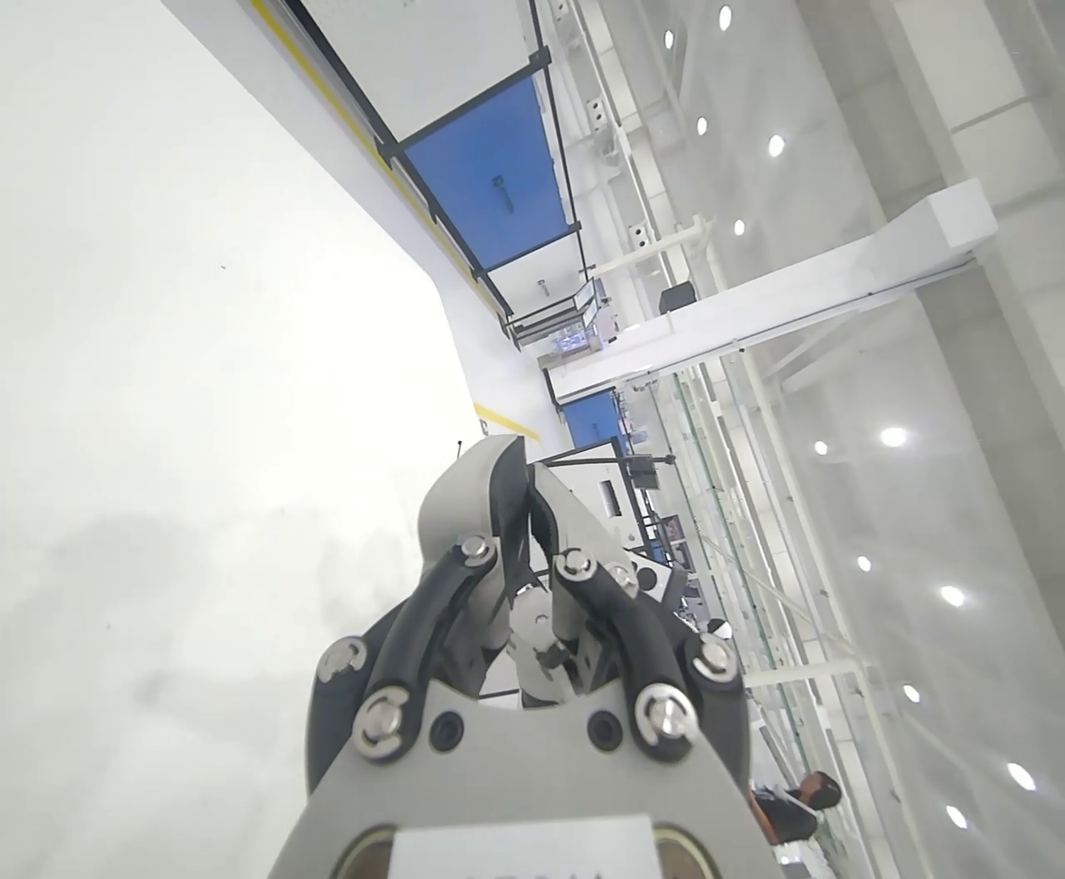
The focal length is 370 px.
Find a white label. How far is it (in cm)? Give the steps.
Position in the image: (593, 846)
Endpoints: (393, 847), (654, 847)
Span in the image = 654 − 393 = 261 px
True span ≈ 3.2 cm
Depth = focal length × true span / span in the image = 370 × 3.2 / 261 = 4.5 cm
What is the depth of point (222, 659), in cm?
19.4
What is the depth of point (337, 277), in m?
0.379
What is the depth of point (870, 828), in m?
3.628
